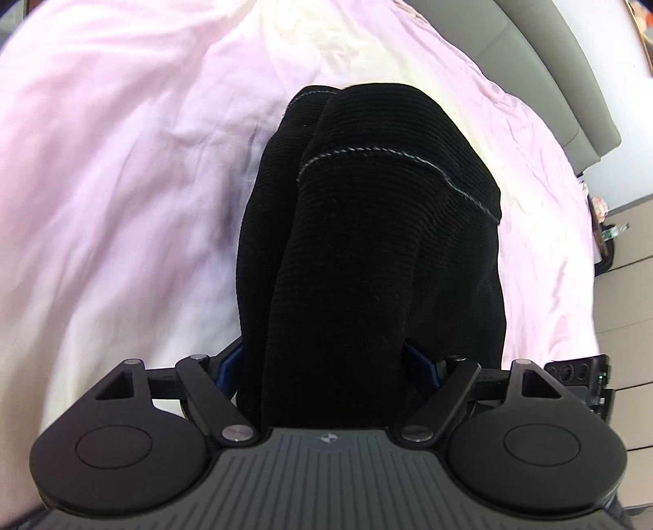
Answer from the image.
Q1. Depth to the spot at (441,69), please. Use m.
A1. ~0.505 meters.

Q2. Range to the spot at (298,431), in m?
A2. ~0.062 meters.

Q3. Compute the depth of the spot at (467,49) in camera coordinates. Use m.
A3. ~0.745 meters.

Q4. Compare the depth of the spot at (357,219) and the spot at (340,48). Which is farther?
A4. The spot at (340,48).

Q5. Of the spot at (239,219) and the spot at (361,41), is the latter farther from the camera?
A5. Yes.

